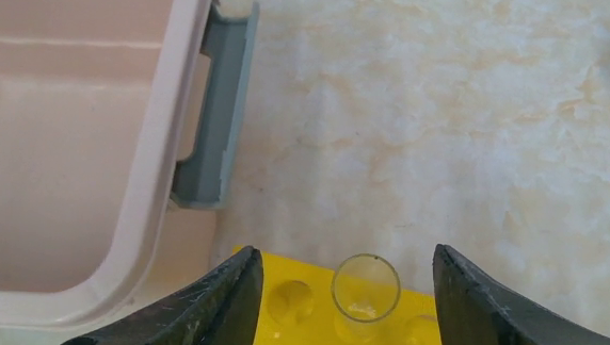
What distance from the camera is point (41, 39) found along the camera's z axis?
1.161 ft

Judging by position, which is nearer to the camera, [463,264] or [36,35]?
[463,264]

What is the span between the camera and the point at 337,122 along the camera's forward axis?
1.144 ft

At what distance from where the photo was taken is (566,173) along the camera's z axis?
0.310 m

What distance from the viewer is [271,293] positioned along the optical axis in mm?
216

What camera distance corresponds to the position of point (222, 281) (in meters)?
0.111

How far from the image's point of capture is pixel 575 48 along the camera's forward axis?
347mm

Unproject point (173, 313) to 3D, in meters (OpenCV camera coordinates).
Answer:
(-0.025, 0.028, 0.092)

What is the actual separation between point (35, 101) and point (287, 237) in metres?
0.231

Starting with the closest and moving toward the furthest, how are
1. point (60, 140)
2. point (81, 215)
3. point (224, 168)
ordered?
point (224, 168) → point (81, 215) → point (60, 140)

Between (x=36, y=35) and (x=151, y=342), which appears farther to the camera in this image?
(x=36, y=35)

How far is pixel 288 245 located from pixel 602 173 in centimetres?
22.9

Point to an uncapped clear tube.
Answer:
(365, 291)

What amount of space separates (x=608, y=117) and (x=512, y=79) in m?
0.077

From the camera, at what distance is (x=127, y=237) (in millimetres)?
176

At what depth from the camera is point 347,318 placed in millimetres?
207

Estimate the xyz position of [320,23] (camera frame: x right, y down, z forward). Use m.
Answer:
(0.014, -0.122, 0.386)

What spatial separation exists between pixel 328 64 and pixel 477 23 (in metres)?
0.127
